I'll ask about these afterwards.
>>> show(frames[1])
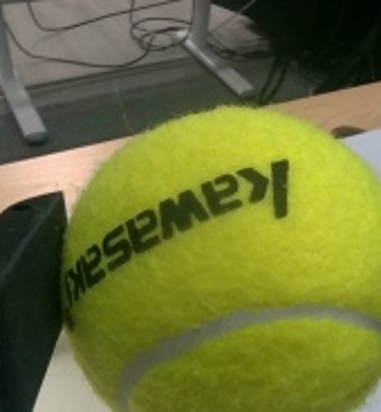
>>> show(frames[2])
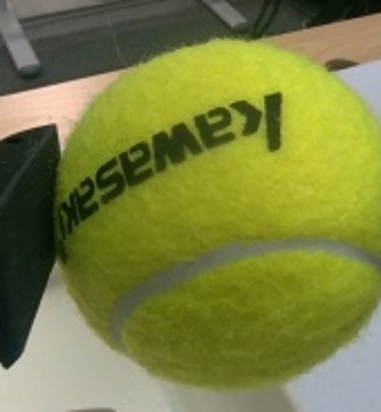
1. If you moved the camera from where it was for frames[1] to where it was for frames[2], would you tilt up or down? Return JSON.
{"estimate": "down"}
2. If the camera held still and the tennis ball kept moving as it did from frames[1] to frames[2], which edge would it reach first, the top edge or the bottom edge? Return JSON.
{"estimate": "the top edge"}
